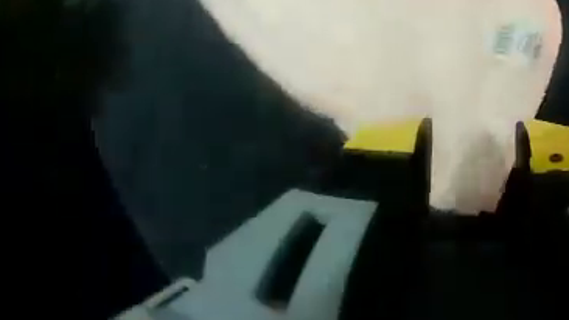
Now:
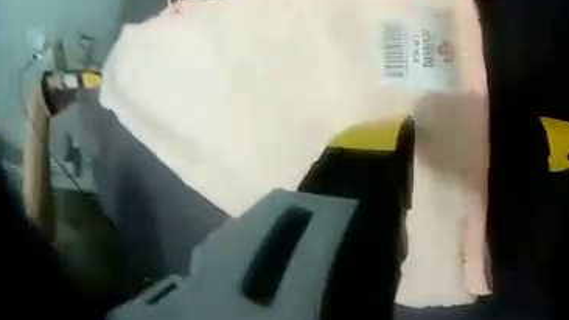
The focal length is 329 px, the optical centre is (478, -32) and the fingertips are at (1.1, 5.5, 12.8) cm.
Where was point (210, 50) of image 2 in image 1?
out of view
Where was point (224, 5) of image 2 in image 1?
out of view
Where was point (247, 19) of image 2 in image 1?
out of view
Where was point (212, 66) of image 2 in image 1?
out of view
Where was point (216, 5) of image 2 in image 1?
out of view
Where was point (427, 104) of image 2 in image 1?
[515, 73]
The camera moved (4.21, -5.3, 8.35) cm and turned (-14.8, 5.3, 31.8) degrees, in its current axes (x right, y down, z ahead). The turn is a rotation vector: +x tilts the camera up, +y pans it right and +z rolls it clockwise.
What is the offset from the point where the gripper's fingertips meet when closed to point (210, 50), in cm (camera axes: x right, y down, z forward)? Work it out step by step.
Match in image 1: out of view, so can't triangulate
Depth by eye ≈ 19.4 cm
Right of the camera ≈ -21.8 cm
Down from the camera ≈ 6.7 cm
From the fingertips = (right, down, depth) − fingertips = (-21.8, 6.7, 19.4) − (1.1, 5.5, 12.8) = (-22.9, 1.2, 6.6) cm
Would closing now pinch that exact spot? no
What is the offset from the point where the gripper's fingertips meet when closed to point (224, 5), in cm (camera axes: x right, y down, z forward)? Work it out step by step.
Match in image 1: out of view, so can't triangulate
Depth by eye ≈ 21.4 cm
Right of the camera ≈ -21.4 cm
Down from the camera ≈ 3.1 cm
From the fingertips = (right, down, depth) − fingertips = (-21.4, 3.1, 21.4) − (1.1, 5.5, 12.8) = (-22.5, -2.4, 8.6) cm
Would closing now pinch that exact spot? no
